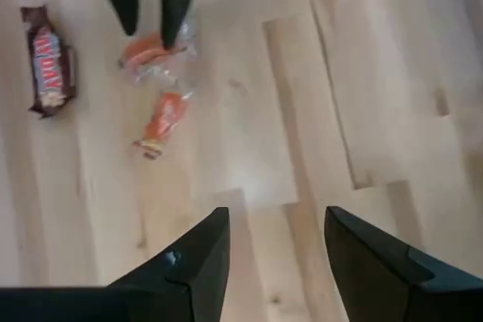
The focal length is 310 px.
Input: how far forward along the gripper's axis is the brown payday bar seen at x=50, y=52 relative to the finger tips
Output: 17.9 cm or so.
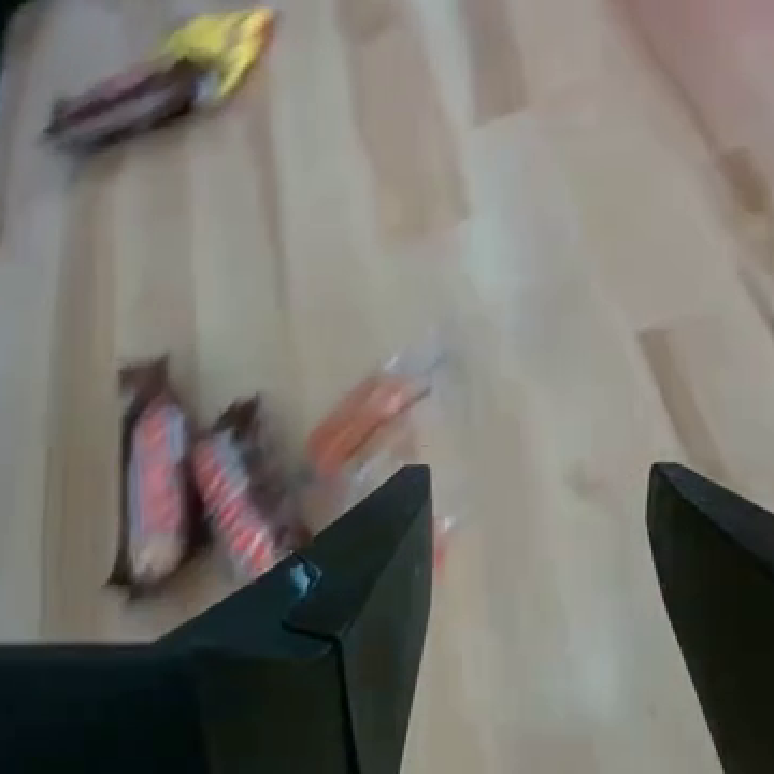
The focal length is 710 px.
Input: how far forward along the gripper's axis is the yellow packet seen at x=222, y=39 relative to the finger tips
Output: 33.5 cm or so.
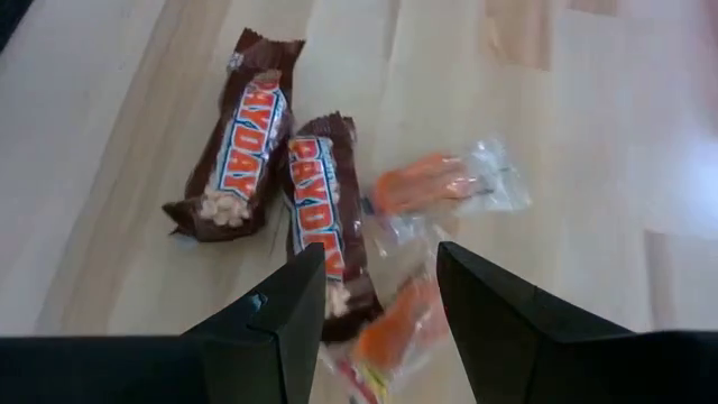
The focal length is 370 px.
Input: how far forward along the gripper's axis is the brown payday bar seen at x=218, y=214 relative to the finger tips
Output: 3.2 cm or so.
